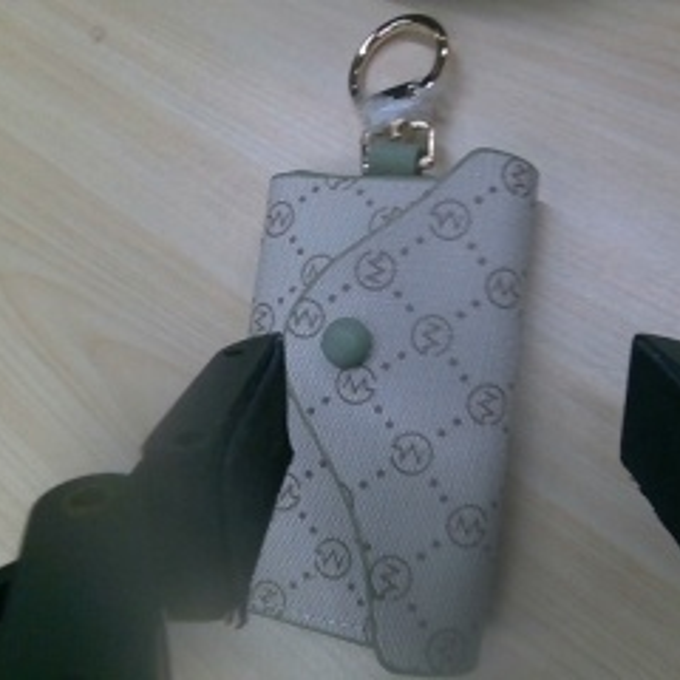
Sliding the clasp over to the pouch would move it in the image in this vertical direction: down.
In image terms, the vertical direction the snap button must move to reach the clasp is up.
